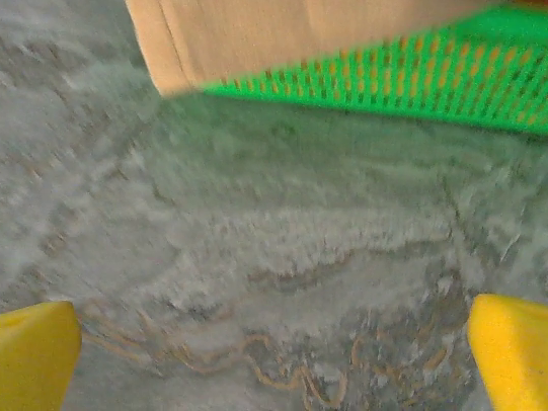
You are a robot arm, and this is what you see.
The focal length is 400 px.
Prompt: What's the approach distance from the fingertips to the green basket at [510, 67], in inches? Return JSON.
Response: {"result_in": 4.8}

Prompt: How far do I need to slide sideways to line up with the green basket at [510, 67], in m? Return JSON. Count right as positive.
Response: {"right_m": 0.115}

